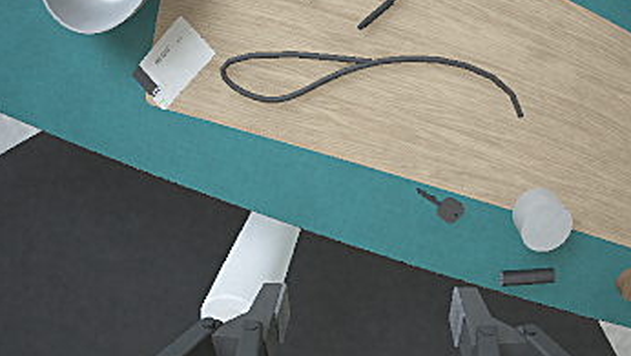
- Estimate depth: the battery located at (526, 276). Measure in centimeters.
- ~43.6 centimeters
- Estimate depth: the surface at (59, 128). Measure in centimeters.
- ~46.1 centimeters
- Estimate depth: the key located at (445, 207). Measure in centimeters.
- ~42.9 centimeters
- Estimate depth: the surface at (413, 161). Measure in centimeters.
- ~41.7 centimeters
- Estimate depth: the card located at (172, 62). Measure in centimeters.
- ~40.9 centimeters
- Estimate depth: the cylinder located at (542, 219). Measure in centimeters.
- ~38.3 centimeters
